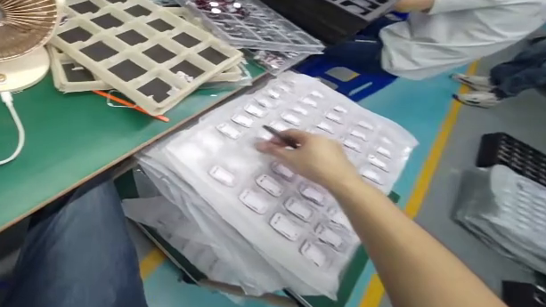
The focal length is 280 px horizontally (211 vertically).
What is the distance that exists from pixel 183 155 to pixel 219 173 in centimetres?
6.8

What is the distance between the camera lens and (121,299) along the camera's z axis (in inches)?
16.64

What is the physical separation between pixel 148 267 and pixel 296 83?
2.821ft

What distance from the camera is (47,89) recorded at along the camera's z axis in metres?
0.299

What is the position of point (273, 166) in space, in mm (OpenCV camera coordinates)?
(2, 30, 601)

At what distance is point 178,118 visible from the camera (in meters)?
0.417

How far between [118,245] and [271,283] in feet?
0.858

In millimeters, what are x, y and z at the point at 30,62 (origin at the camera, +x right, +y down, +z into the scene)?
(-285, -150, 274)

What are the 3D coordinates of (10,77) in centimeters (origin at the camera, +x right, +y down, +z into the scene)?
(-29.5, -11.4, 25.1)

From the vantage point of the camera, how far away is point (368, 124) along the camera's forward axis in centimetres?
85.5

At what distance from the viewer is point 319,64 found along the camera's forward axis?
1.627 meters

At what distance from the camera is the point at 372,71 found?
1699 mm

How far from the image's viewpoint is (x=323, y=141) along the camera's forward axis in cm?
51.9

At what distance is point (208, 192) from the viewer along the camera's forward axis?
49.6 centimetres

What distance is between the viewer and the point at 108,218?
1.468ft
